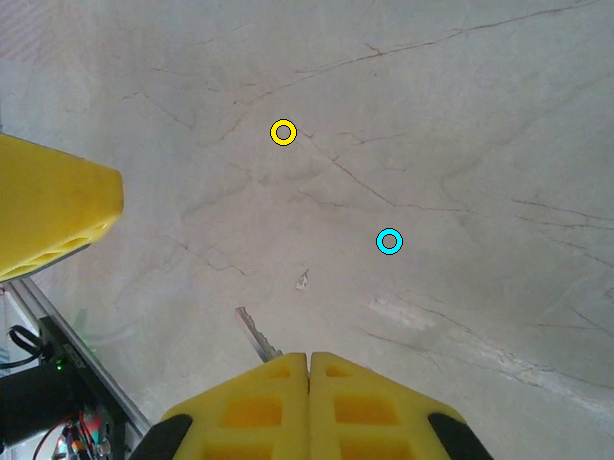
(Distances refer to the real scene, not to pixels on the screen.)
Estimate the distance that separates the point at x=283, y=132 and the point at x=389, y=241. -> 65 mm
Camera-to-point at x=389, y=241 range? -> 131 mm
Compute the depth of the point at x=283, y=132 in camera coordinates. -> 158 mm
